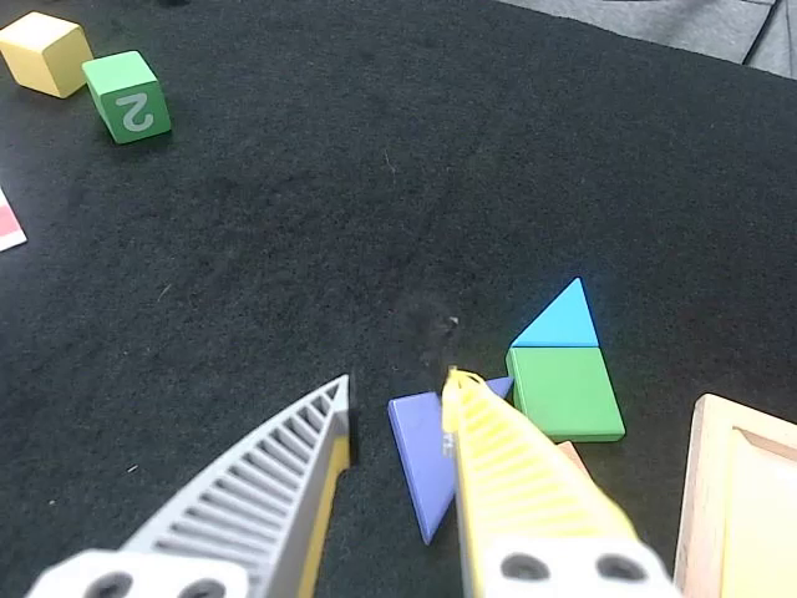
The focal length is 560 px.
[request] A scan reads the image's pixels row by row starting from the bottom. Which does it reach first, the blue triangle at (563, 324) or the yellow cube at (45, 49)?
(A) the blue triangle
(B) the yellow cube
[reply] (A) the blue triangle
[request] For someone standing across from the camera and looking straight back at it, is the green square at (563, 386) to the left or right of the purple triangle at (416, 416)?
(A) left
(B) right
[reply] (A) left
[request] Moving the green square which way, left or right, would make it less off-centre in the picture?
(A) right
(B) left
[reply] (B) left
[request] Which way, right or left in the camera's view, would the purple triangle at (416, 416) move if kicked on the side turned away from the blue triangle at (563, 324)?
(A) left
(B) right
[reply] (B) right
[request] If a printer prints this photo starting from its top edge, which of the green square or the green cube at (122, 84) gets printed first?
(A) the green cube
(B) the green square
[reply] (A) the green cube
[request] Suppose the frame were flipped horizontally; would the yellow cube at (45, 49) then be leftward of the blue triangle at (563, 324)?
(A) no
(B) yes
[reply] (A) no
